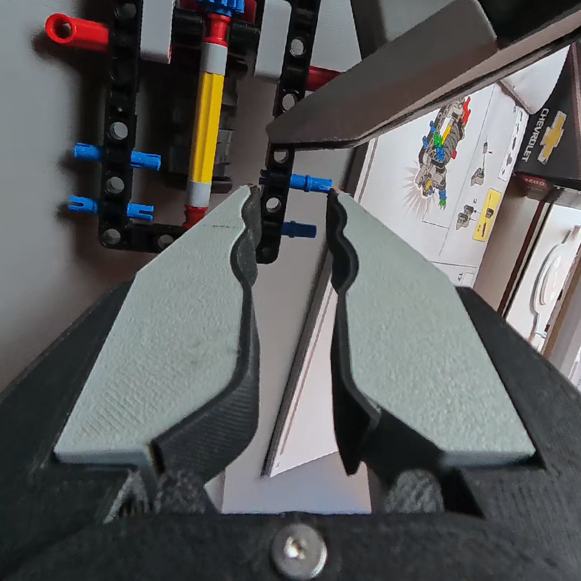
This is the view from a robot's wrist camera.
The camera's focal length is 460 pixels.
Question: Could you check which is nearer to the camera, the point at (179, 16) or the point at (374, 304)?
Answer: point at (374, 304)

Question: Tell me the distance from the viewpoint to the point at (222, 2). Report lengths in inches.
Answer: 4.4

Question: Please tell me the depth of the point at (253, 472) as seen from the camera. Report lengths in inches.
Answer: 10.4

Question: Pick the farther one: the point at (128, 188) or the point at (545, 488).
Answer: point at (128, 188)

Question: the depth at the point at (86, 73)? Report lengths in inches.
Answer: 5.1

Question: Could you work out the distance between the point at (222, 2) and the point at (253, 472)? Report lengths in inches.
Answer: 9.0

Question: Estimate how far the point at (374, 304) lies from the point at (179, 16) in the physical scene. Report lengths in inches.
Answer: 3.7

